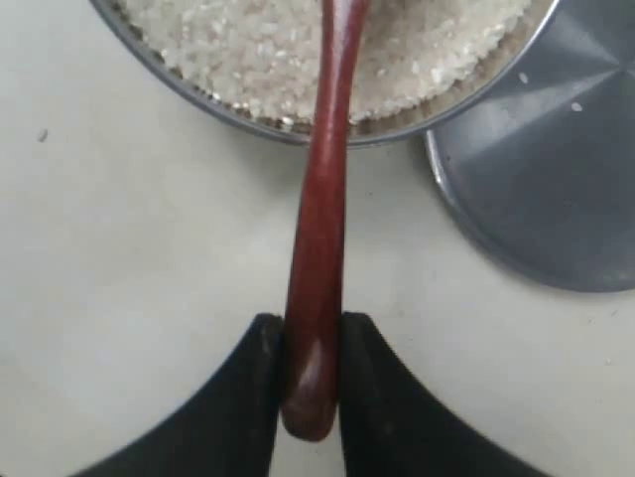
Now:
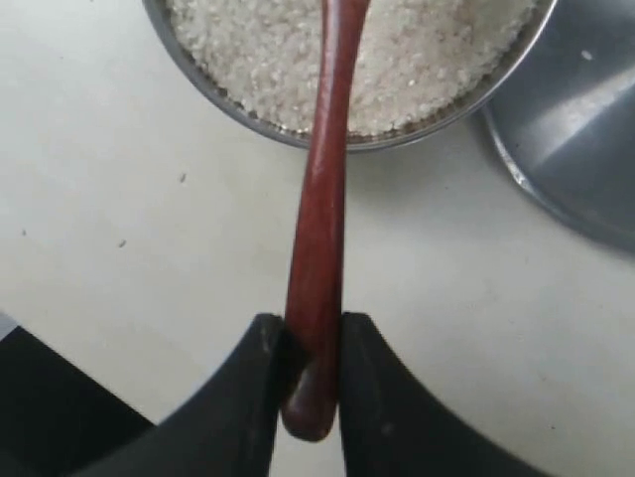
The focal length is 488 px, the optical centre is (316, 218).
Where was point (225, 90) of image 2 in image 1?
[140, 31]
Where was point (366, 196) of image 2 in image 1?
[282, 191]
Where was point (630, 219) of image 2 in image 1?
[533, 245]
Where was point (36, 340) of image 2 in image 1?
out of view
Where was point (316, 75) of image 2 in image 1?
[270, 37]
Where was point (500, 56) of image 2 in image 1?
[476, 62]
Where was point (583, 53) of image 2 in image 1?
[521, 75]
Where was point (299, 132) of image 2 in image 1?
[235, 107]
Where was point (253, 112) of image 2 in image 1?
[177, 69]
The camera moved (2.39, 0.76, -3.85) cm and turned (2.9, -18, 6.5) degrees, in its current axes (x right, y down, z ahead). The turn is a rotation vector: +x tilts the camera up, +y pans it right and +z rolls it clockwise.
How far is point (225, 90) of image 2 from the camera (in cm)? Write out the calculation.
Same point in image 1: (140, 31)
Lens distortion: small
Without the rotation = (140, 31) rotated by (-2.9, 18, -6.5) degrees = (285, 81)
Shift in x = 285 - 225 = 60 px
Pixels from centre = 285 - 316 = -31 px
Depth = (focal length * move right - pixels from centre * move ahead) / shift = (488 * 2.39 - (-31) * (-3.85)) / 60 = (1166.32 - 119.35) / 60 = 1046.97 / 60 = 17.4 cm
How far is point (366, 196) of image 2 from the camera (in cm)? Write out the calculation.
Same point in image 1: (282, 191)
Lens distortion: small
Without the rotation = (282, 191) rotated by (-2.9, 18, -6.5) degrees = (436, 211)
Shift in x = 436 - 366 = 70 px
Pixels from centre = 436 - 316 = 120 px
Depth = (focal length * move right - pixels from centre * move ahead) / shift = (488 * 2.39 - 120 * (-3.85)) / 70 = (1166.32 - (-462)) / 70 = 1628.32 / 70 = 23.3 cm
